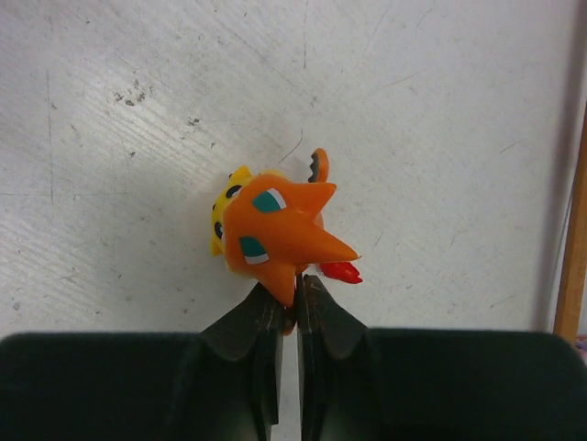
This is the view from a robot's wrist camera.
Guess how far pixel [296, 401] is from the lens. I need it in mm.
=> 185 millimeters
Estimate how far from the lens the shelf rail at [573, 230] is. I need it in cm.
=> 22.6 centimeters
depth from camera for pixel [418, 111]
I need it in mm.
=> 198 millimeters
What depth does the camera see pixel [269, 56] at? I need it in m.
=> 0.165 meters
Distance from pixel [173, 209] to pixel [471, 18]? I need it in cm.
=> 19.7 centimeters
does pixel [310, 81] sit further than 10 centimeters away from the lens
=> yes
